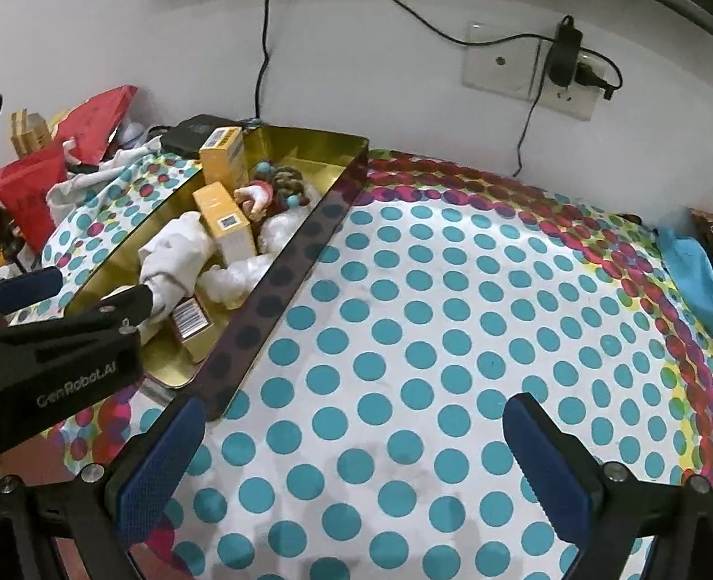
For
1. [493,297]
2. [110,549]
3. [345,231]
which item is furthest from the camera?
[345,231]

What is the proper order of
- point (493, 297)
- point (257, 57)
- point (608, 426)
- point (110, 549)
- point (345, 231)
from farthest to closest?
1. point (257, 57)
2. point (345, 231)
3. point (493, 297)
4. point (608, 426)
5. point (110, 549)

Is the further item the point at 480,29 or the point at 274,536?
the point at 480,29

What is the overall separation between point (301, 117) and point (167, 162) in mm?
211

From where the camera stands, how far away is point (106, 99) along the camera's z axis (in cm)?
49.0

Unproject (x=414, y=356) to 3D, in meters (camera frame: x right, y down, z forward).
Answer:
(0.044, 0.050, 0.266)

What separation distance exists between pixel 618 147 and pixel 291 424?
48.6 cm

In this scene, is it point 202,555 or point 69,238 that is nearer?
point 202,555

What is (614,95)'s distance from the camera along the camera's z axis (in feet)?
0.984

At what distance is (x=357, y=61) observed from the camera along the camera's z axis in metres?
0.400

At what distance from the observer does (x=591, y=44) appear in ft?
0.884

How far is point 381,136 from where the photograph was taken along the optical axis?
473 millimetres

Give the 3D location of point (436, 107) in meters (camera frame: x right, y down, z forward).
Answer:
(0.104, -0.236, 0.414)

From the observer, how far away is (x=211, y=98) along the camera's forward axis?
0.508 metres

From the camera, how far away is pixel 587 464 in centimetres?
6.5

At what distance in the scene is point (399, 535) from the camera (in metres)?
0.180

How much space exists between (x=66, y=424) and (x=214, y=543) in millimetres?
164

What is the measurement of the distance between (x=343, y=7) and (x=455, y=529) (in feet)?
1.758

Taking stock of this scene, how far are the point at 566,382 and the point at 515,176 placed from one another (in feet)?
1.003

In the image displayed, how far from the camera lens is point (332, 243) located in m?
0.348

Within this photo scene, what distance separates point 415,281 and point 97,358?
263mm

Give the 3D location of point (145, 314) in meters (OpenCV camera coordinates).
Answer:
(-0.109, 0.012, 0.162)

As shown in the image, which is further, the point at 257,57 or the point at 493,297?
the point at 257,57
